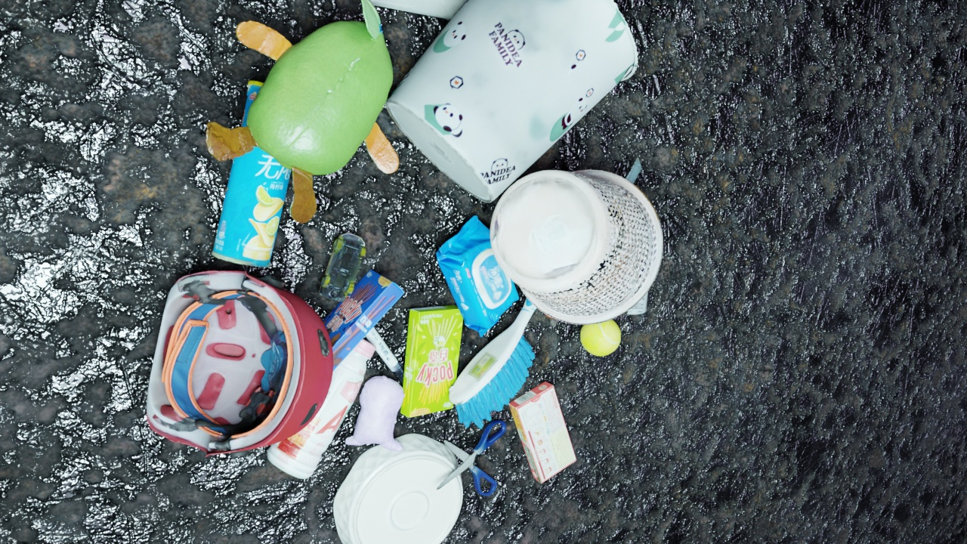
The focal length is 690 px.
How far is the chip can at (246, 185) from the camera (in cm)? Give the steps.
Opposite edges: (260, 82), (222, 260)
Actual span across the line of sight ~ 21.8 cm
Span in the image = sqrt((260 - 222)**2 + (260 - 82)**2) = 182 px
Depth = focal length * actual span / span in the image = 690 * 21.8 / 182 = 82.6 cm
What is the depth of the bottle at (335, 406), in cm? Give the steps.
Opposite edges: (374, 347), (275, 466)
Actual span across the line of sight ~ 20.9 cm
Span in the image = sqrt((374 - 275)**2 + (466 - 347)**2) = 155 px
Depth = focal length * actual span / span in the image = 690 * 20.9 / 155 = 93.0 cm
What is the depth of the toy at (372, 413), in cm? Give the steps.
Opposite edges: (385, 376), (385, 448)
Actual span across the line of sight ~ 10.2 cm
Span in the image = 448 - 376 = 72 px
Depth = focal length * actual span / span in the image = 690 * 10.2 / 72 = 97.7 cm
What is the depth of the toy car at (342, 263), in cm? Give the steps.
Opposite edges: (354, 234), (333, 300)
Actual span across the line of sight ~ 9.2 cm
Span in the image = sqrt((354 - 333)**2 + (300 - 234)**2) = 69 px
Depth = focal length * actual span / span in the image = 690 * 9.2 / 69 = 92.0 cm
